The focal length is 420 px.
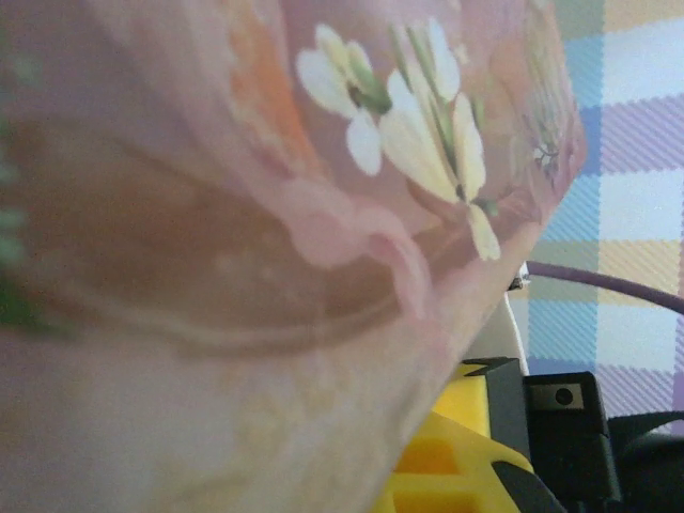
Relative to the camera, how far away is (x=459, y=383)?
105mm

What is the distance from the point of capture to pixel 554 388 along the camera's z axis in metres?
0.157

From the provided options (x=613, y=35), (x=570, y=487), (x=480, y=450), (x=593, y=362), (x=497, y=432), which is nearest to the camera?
(x=480, y=450)

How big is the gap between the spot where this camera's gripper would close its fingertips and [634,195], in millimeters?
601

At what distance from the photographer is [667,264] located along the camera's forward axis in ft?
1.748

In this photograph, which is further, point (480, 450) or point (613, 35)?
point (613, 35)

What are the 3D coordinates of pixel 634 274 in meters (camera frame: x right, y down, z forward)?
(0.396, 0.022, 0.552)

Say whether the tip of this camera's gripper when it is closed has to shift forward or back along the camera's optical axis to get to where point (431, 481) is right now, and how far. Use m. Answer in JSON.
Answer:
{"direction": "back", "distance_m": 0.035}

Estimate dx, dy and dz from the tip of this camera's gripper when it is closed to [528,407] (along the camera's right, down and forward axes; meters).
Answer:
(0.072, 0.022, 0.065)

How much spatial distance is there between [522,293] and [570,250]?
0.090 metres

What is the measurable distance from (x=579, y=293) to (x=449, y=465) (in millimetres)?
619

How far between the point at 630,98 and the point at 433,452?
0.626 metres

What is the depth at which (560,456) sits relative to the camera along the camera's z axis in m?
0.143

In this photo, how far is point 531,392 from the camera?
16.0 cm

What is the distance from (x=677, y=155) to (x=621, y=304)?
0.199m

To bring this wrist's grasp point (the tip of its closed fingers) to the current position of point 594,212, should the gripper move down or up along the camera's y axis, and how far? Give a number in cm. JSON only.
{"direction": "up", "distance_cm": 9.7}

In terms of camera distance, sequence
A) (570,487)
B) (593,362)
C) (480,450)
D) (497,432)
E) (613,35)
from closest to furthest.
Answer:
(480,450), (497,432), (570,487), (613,35), (593,362)

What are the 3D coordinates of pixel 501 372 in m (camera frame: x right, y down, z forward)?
(0.047, 0.033, 0.119)

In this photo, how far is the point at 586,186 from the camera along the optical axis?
0.563 metres

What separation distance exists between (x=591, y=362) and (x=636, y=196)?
0.779ft

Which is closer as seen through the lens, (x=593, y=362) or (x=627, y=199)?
(x=627, y=199)

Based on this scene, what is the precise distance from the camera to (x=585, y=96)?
1.796 ft

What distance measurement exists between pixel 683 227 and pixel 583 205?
11.4 centimetres

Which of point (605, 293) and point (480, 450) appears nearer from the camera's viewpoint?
point (480, 450)

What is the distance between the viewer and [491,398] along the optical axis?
4.31 inches

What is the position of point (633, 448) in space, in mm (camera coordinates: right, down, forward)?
(137, 88, 191)

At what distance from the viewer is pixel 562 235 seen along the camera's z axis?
586mm
